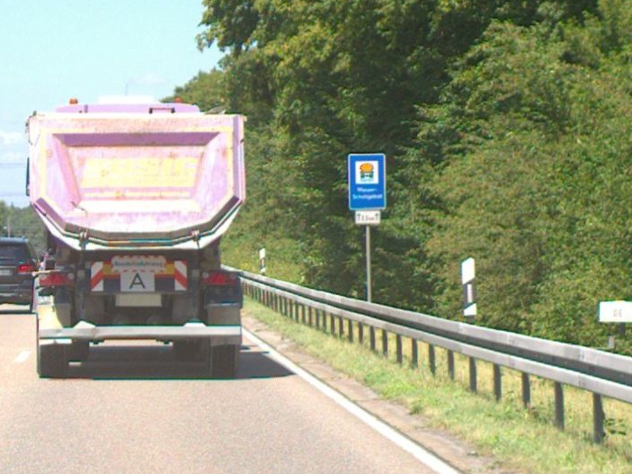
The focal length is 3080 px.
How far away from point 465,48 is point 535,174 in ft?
41.3

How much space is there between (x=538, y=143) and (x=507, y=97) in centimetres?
839

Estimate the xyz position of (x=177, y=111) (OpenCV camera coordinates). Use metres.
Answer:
(-1.90, -1.71, 42.38)

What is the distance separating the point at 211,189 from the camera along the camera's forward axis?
114 ft

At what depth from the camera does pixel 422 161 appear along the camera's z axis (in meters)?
60.0

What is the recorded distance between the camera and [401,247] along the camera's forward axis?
206 feet

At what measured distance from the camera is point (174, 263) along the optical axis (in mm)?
35414

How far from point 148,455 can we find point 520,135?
2653 cm

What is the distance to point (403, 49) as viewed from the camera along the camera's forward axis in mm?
58330

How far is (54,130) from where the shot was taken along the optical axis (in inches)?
1368

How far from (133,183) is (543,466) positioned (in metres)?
14.1

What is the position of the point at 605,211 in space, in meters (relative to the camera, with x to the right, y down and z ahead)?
(3.21, -0.28, 34.50)

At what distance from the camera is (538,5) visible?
49.3 meters

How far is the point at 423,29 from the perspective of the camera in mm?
54439

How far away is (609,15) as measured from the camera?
158 ft

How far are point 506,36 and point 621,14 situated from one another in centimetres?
303

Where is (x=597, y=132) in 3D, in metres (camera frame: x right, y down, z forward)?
(3.67, -1.35, 40.63)
